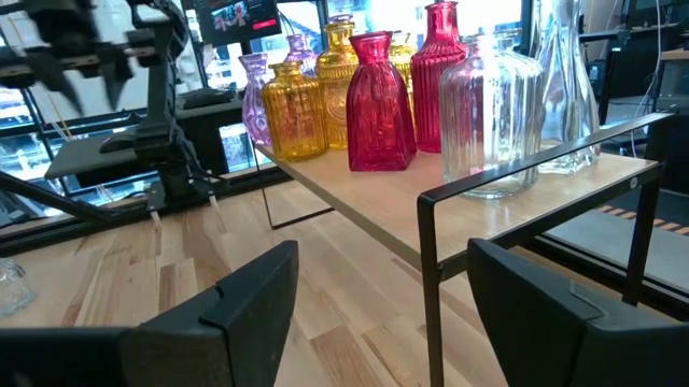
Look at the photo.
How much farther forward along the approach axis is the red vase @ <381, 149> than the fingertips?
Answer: 19.4 cm
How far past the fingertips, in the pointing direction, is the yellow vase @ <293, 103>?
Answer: 25.9 cm
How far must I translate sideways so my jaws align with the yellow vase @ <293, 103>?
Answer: 6.8 cm to the left
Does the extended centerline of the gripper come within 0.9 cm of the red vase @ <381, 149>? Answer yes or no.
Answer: no
